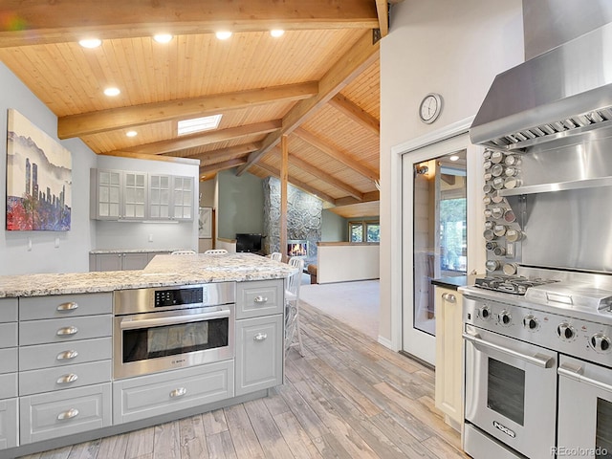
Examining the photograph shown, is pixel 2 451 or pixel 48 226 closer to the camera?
pixel 2 451

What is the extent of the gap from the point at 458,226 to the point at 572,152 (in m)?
1.01

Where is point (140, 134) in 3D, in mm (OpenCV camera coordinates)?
(-2771, -1589, 4879)

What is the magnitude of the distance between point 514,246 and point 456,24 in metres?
1.91

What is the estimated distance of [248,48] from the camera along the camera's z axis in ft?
10.4

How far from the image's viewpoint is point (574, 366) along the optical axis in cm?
122

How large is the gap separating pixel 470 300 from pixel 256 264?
5.51 ft

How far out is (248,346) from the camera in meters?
2.11

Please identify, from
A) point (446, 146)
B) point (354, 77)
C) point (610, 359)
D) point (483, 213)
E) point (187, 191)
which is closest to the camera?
point (610, 359)

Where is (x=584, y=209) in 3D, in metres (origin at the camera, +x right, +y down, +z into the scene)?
(1.62, -0.11, 1.70)

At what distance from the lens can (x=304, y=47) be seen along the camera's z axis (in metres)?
3.66

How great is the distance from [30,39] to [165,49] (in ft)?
3.43

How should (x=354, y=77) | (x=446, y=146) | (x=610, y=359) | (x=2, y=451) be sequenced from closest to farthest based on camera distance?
1. (x=610, y=359)
2. (x=2, y=451)
3. (x=446, y=146)
4. (x=354, y=77)

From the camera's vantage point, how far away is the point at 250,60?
3.47m

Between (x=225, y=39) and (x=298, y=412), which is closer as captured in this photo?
(x=298, y=412)

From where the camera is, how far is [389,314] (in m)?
3.14

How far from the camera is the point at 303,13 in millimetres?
2695

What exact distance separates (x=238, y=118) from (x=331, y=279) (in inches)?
167

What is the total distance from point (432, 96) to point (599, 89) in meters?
1.56

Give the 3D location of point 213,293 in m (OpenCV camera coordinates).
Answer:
(-0.63, 0.43, 2.00)

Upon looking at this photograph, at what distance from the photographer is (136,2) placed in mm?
2127

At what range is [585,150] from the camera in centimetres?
168

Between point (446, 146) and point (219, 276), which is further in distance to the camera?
point (446, 146)
